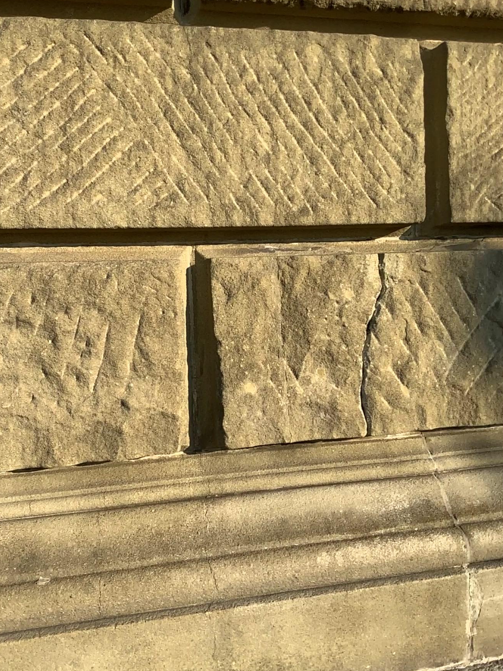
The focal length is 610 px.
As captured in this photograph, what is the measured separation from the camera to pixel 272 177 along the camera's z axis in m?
1.40

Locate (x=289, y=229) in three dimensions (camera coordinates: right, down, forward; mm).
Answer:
(96, -264, 1529)

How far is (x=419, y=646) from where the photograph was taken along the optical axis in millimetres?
1442

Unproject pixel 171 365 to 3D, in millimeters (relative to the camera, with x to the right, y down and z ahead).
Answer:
(-180, 68, 1382)

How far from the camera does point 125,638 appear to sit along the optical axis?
4.22 feet

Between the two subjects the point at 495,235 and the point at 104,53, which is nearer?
the point at 104,53

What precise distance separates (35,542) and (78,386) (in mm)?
345

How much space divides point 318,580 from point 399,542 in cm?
21

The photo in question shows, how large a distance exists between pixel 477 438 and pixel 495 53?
3.23 feet

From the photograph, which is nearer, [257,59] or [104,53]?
[104,53]

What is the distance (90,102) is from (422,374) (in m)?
0.99

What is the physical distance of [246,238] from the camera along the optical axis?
1511 mm

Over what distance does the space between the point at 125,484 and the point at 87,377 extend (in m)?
0.28

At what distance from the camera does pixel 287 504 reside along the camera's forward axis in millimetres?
1477

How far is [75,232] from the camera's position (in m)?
1.40

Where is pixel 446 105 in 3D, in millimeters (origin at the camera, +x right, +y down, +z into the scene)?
(487, -575, 1521)

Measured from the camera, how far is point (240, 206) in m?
1.38

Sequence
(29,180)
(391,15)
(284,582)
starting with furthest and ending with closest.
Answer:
(391,15) → (284,582) → (29,180)

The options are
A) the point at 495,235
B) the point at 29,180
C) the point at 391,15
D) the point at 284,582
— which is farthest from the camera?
the point at 495,235

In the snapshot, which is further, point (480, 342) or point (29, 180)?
point (480, 342)

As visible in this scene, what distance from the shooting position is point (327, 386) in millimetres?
1461

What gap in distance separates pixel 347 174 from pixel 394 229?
0.77 feet

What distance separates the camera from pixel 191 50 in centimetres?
134
